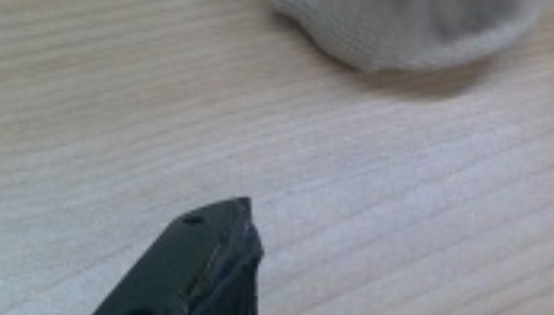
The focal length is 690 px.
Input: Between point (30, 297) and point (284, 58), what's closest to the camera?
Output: point (30, 297)
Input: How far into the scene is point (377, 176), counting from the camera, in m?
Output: 0.165
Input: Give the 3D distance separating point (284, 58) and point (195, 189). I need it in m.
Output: 0.041
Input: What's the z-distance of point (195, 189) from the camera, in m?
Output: 0.158
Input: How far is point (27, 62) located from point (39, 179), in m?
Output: 0.028
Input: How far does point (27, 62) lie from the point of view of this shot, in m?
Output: 0.165
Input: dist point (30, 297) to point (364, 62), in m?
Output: 0.090
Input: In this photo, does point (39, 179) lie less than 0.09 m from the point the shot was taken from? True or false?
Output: False
